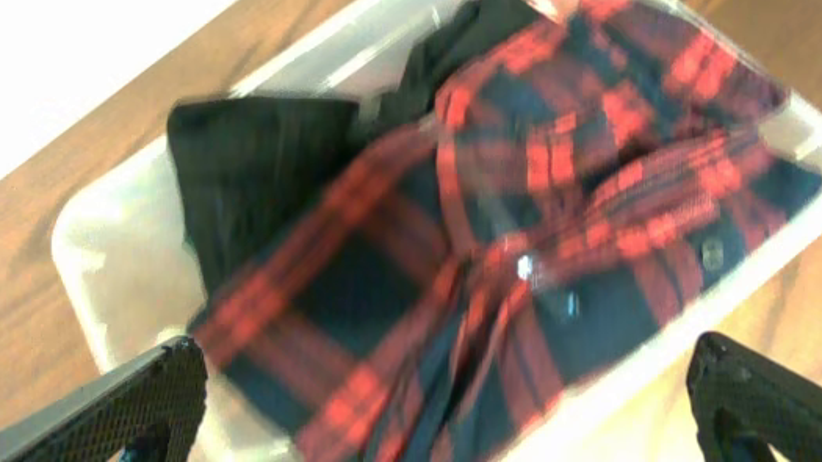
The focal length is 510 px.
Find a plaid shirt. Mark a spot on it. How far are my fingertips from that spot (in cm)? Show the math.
Where the fingertips would meet: at (429, 361), depth ≈ 9.5 cm
Plaid shirt: at (523, 229), depth ≈ 27.3 cm
Forward = object depth - fingertip depth = 27.3 - 9.5 = 17.8 cm
Right of the fingertips ≈ 4.8 cm
Down from the fingertips ≈ -0.8 cm
Total distance = sqrt(forward^2 + right^2 + down^2) = sqrt(17.8^2 + 4.8^2 + (-0.8)^2) = 18.5 cm
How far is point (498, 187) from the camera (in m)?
0.275
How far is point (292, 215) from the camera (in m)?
0.284
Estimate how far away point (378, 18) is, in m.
0.340
